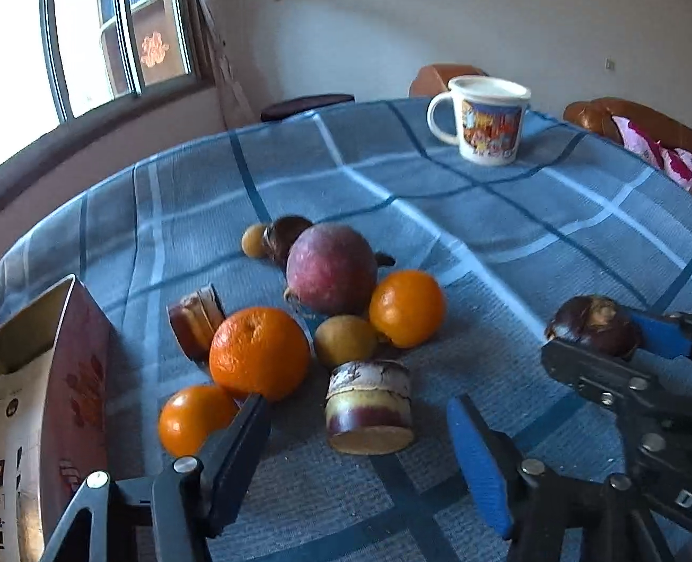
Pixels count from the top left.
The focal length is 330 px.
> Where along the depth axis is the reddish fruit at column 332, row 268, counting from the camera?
Approximately 15.9 centimetres
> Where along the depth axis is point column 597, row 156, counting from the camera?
Approximately 28.2 centimetres
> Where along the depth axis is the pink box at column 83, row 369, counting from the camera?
Approximately 14.2 centimetres
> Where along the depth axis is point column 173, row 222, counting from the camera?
Approximately 29.5 centimetres
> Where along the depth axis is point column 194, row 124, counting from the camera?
Approximately 177.6 centimetres
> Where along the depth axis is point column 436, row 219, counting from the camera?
Approximately 24.4 centimetres
